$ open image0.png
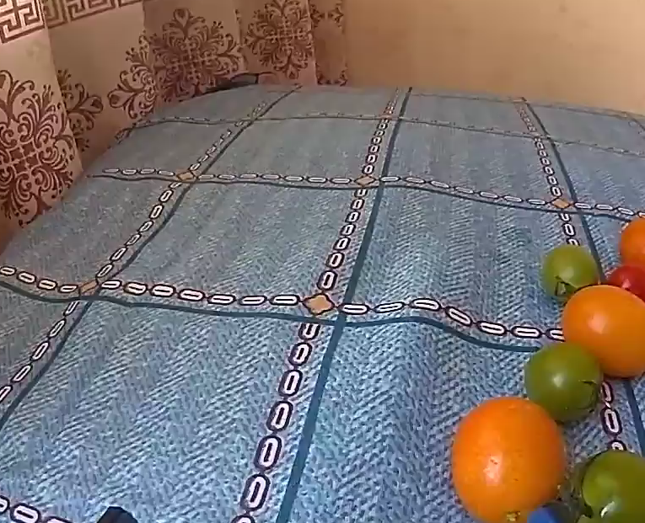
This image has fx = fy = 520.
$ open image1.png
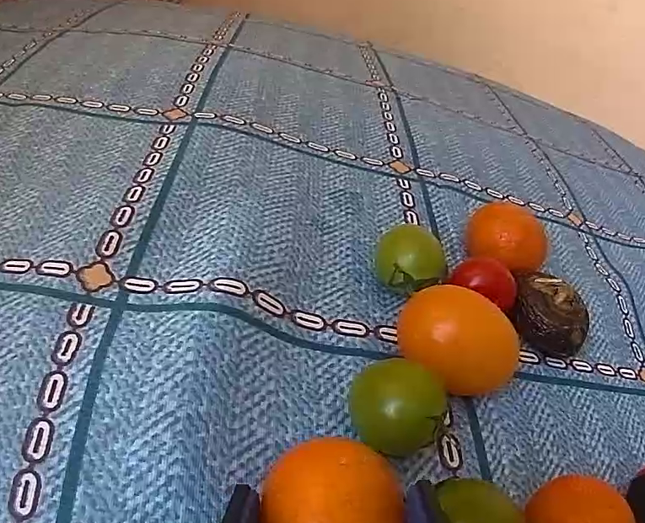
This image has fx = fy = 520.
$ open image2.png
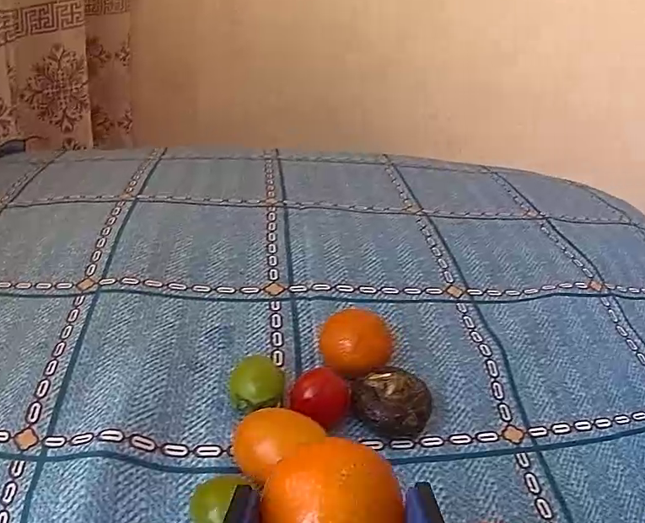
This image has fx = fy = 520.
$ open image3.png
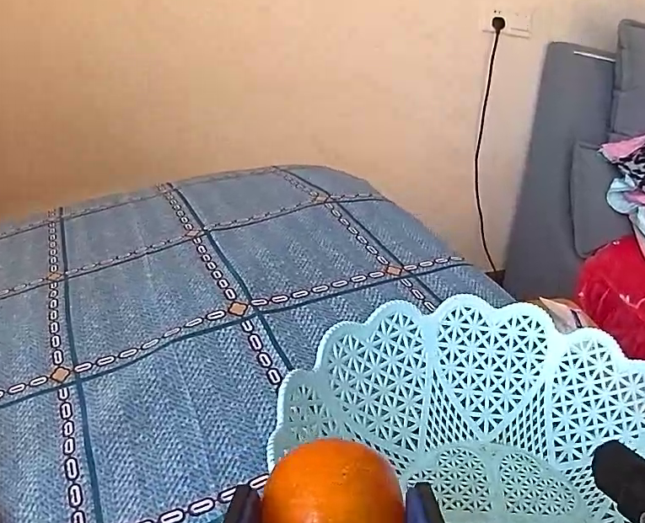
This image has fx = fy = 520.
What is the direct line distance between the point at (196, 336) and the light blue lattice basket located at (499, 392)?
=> A string stretched from the point at (196, 336) to the light blue lattice basket located at (499, 392) would measure 18.9 cm.
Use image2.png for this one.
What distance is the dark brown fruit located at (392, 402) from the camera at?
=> The camera is separated from the dark brown fruit located at (392, 402) by 24.2 cm.
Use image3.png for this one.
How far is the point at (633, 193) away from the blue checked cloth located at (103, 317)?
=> The point at (633, 193) and the blue checked cloth located at (103, 317) sit about 133.8 cm from each other.
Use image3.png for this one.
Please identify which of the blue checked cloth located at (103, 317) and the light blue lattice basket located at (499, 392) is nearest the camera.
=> Weighing the blue checked cloth located at (103, 317) against the light blue lattice basket located at (499, 392) for camera distance, the nearer is the light blue lattice basket.
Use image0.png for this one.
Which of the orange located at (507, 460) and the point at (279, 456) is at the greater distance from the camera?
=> Depth comparison of the orange located at (507, 460) and the point at (279, 456): the farther is the point at (279, 456).
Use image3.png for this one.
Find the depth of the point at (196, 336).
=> Relative to the camera, the point at (196, 336) sits at a depth of 32.4 cm.
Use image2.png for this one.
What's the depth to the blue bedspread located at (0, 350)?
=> The blue bedspread located at (0, 350) is at a depth of 26.7 cm.
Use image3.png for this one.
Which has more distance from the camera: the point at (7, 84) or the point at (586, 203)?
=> Between the point at (586, 203) and the point at (7, 84), the object deeper in the scene is the point at (586, 203).
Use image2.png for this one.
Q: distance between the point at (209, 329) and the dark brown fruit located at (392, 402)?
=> The vector from the point at (209, 329) to the dark brown fruit located at (392, 402) has a length of 12.3 cm.
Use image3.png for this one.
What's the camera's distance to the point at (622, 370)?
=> Along the camera's viewing axis, the point at (622, 370) is 24.8 cm out.
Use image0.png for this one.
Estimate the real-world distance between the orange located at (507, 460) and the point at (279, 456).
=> The 3D distance between the orange located at (507, 460) and the point at (279, 456) comes to 7.7 cm.
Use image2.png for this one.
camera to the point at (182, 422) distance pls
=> In camera coordinates, the point at (182, 422) has a depth of 24.2 cm.
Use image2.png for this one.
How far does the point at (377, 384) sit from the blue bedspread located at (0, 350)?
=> The direct distance between the blue bedspread located at (0, 350) and the point at (377, 384) works out to 22.3 cm.
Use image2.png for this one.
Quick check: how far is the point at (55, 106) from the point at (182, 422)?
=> The estimated distance from the point at (182, 422) to the point at (55, 106) is 68.8 cm.
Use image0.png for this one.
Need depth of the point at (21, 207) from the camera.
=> The distance between the lens and the point at (21, 207) is 38.0 cm.
